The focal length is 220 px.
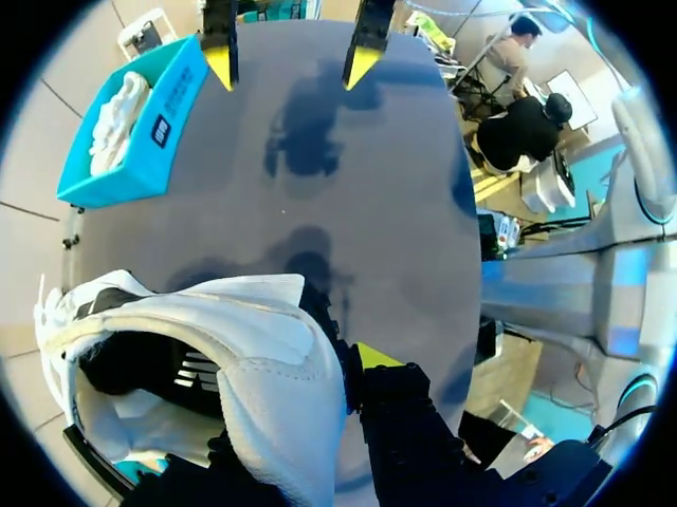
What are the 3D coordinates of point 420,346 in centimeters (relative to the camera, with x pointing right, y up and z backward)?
(15.8, -16.7, -37.9)

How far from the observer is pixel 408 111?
1.346 ft

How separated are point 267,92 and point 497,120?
1.45m

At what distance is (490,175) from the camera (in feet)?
4.48

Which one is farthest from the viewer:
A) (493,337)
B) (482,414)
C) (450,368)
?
(482,414)

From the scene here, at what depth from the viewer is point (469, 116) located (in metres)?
1.32

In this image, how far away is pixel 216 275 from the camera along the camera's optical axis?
337 millimetres

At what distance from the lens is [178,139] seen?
329 mm

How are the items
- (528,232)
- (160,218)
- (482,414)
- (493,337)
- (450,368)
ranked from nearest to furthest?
(160,218)
(450,368)
(493,337)
(528,232)
(482,414)

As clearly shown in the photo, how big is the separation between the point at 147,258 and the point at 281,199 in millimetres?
292

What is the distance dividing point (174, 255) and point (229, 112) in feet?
1.01

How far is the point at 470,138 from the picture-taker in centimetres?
131.4

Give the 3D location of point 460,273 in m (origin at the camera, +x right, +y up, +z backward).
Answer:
(0.248, -0.029, -0.400)

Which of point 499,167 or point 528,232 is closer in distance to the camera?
point 528,232

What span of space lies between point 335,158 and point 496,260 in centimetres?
74.1

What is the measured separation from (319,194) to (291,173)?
64 mm

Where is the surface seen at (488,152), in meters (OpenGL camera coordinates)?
(1.030, 0.723, -1.142)

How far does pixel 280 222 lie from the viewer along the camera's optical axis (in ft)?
1.17

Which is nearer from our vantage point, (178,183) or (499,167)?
(178,183)

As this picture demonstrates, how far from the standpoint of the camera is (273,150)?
0.36 meters

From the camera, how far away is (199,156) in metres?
0.34

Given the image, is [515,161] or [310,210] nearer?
[310,210]

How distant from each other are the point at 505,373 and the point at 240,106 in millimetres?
2221
